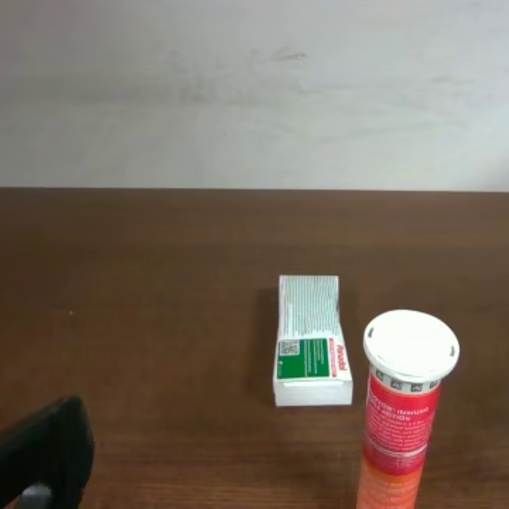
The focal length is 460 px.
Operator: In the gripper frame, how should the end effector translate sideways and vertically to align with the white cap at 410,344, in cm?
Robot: You'd move 3.4 centimeters to the right and 2.7 centimeters down.
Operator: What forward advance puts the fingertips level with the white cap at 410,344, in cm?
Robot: The white cap at 410,344: 6.1 centimeters.
